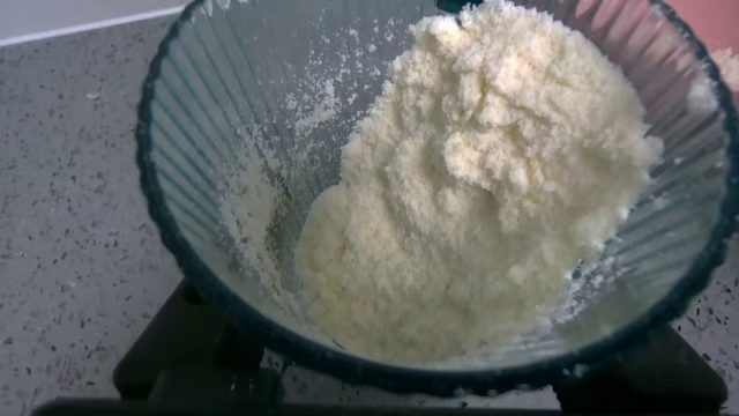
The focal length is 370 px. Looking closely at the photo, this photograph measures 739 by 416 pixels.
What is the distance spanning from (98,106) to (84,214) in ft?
0.232

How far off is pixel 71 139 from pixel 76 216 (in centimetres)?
5.1

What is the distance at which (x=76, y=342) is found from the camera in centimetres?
16.2

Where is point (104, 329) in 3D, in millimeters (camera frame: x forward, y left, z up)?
(164, 115, -55)

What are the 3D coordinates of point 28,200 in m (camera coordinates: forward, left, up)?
(0.192, 0.174, 0.003)

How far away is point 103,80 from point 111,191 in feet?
0.267

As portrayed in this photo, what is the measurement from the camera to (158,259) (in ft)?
0.583

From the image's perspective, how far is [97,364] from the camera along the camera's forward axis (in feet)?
0.519

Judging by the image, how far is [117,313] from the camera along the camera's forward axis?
0.548 feet

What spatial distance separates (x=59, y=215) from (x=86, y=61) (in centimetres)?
10.7

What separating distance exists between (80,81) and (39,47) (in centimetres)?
4.5

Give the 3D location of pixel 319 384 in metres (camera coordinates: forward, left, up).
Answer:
(0.153, 0.018, -0.073)

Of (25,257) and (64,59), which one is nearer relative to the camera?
(25,257)

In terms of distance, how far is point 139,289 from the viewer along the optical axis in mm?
172

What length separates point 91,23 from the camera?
243 millimetres

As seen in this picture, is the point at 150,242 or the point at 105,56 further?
the point at 105,56

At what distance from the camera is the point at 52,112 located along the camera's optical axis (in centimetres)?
21.6

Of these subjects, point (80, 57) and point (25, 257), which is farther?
point (80, 57)

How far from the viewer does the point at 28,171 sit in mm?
200

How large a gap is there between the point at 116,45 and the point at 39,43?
0.050m

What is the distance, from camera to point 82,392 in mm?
154
